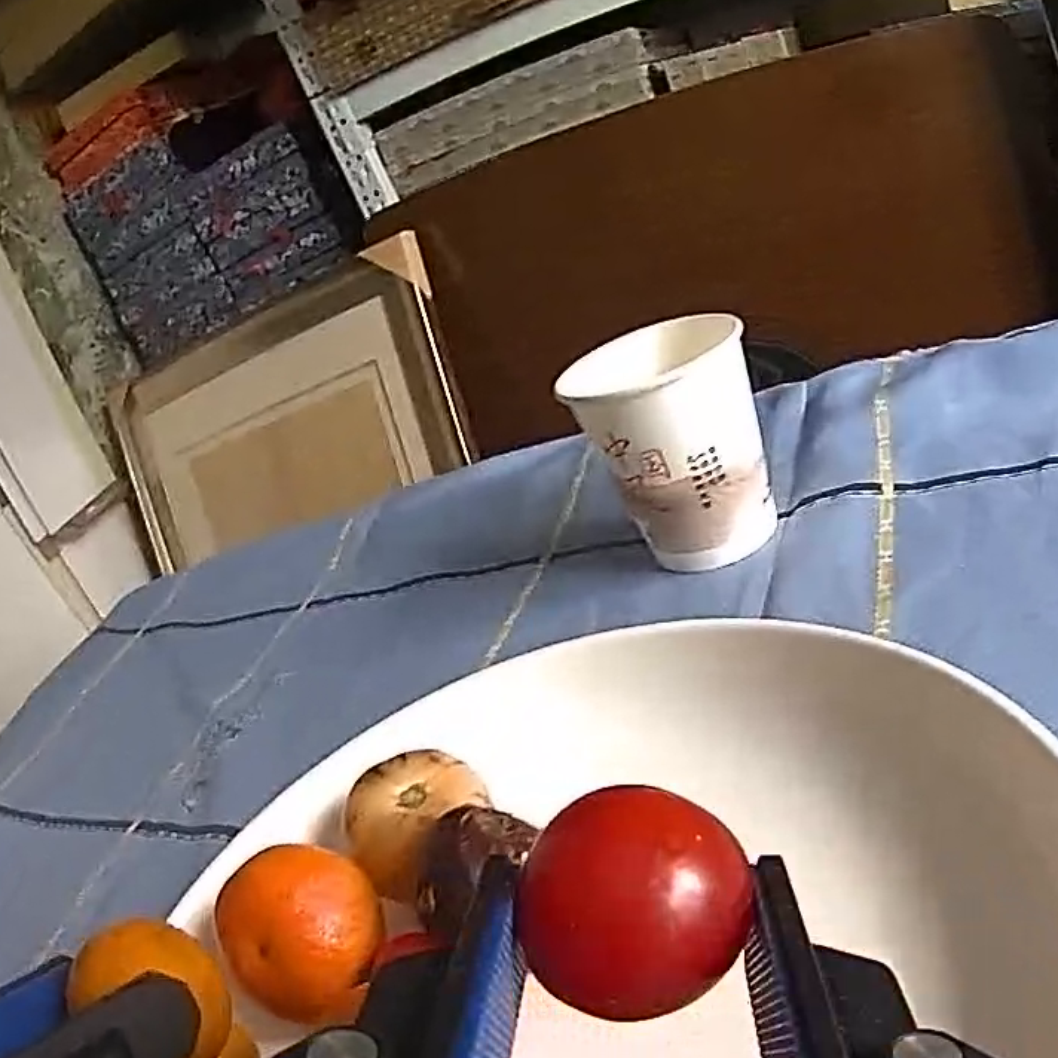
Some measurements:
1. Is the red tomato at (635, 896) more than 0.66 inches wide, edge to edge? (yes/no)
Yes.
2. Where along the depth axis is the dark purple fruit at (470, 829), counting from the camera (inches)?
8.3
